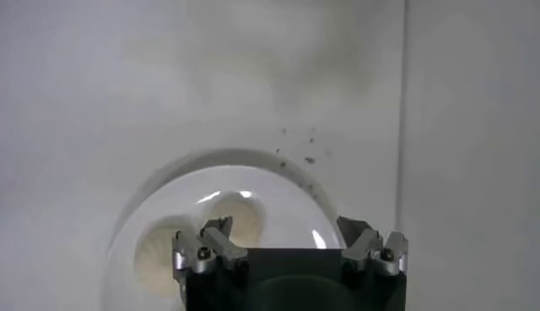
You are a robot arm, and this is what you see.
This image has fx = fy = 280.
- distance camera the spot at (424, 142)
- 43.3 centimeters
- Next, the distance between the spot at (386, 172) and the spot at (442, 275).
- 16.3 centimeters
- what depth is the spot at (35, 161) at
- 34.1 centimeters
